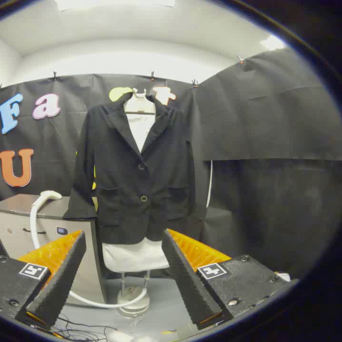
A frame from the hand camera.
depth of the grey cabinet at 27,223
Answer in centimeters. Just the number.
34.5

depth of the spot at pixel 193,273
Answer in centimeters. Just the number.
7.5

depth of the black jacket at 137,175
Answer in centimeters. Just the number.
51.4

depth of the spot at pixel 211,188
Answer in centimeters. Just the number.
121.4

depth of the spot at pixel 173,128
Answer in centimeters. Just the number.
59.6

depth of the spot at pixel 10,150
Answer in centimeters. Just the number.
56.5

